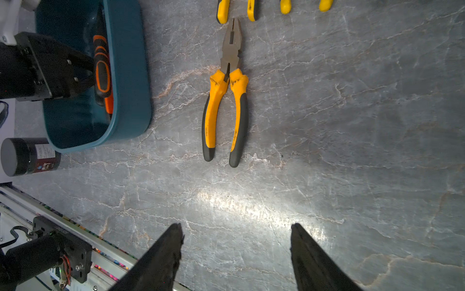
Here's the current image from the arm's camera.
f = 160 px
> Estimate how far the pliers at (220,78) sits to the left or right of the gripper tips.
left by 0.017m
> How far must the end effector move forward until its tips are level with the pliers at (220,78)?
0.144m
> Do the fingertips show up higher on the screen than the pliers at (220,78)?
no
